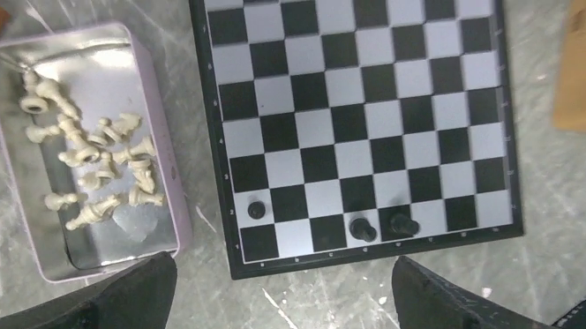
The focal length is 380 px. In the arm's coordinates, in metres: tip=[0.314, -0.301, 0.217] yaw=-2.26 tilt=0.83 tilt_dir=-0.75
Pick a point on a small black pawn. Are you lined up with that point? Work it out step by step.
Small black pawn: pixel (256, 209)
Where the gripper would land if it went straight down: (277, 219)
Error right in the image: about -0.019 m
Error up in the image: about 0.009 m
Image right, in the arm's axes = (cos(yaw), sin(yaw)) = (cos(-2.26), sin(-2.26)) = (-0.636, -0.772)
Image up, in the arm's axes = (-sin(yaw), cos(yaw)) = (0.772, -0.636)
Move = error right * image right + error up * image up = -0.019 * (-0.636, -0.772) + 0.009 * (0.772, -0.636) = (0.019, 0.009) m
Target = tip + move = (0.314, -0.301) + (0.019, 0.009) = (0.333, -0.292) m
Length of the move = sqrt(0.019^2 + 0.009^2) = 0.021 m
Lined up (within 0.02 m)? 0.021 >= 0.02, so no
